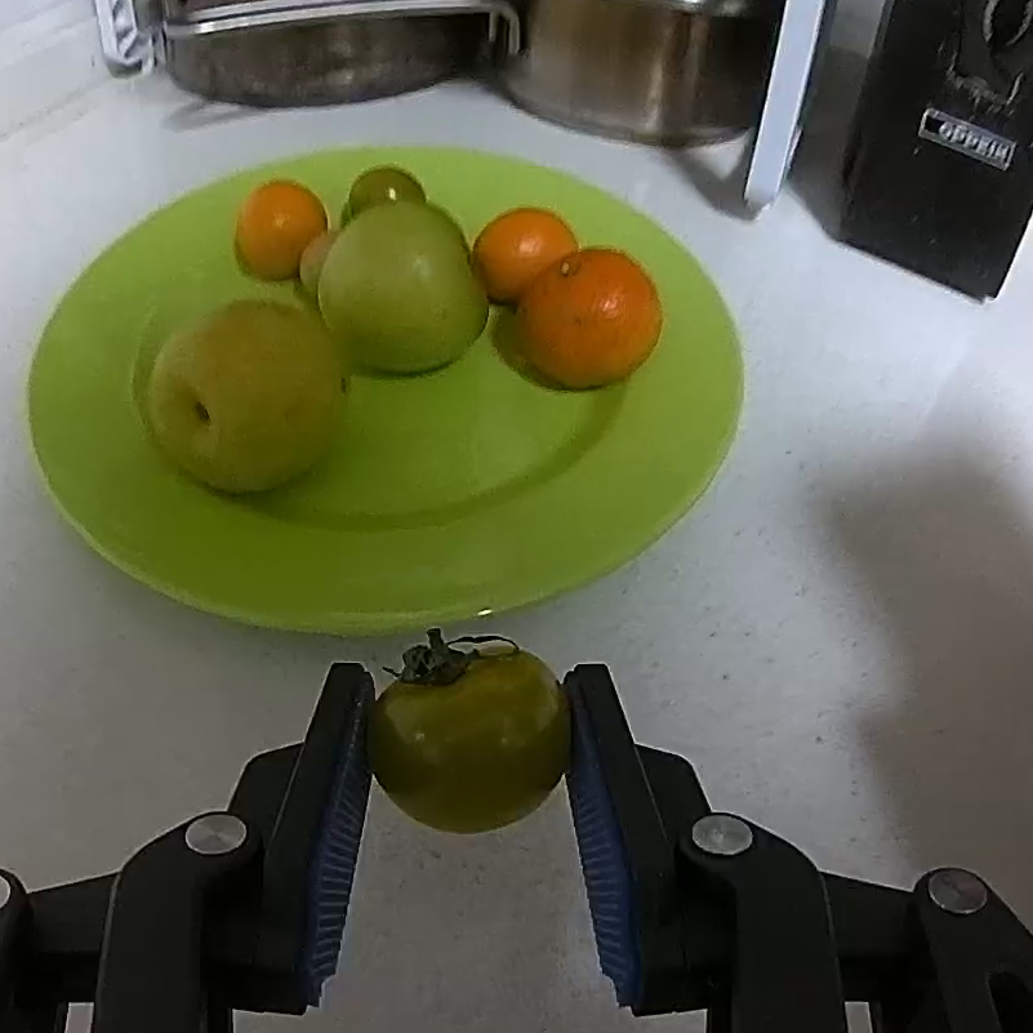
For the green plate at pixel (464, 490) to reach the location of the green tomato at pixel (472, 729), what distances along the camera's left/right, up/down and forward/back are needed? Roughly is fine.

1 millimeter right, then 31 millimeters down, then 106 millimeters back

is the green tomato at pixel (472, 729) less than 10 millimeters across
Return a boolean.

false

